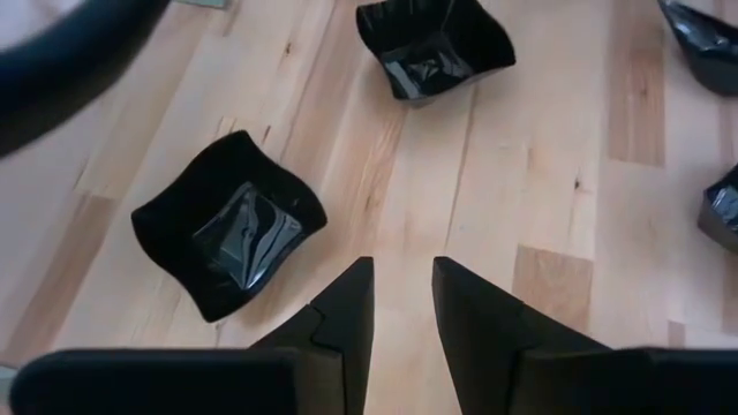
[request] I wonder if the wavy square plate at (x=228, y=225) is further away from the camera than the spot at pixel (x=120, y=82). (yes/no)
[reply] no
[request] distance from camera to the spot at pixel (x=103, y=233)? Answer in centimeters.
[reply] 24.6
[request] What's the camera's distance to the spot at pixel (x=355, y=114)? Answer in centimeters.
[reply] 26.8
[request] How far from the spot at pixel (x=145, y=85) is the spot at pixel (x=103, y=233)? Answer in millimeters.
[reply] 118
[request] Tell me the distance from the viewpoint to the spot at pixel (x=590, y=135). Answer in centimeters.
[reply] 25.6
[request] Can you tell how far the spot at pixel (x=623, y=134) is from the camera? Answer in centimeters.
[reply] 25.5
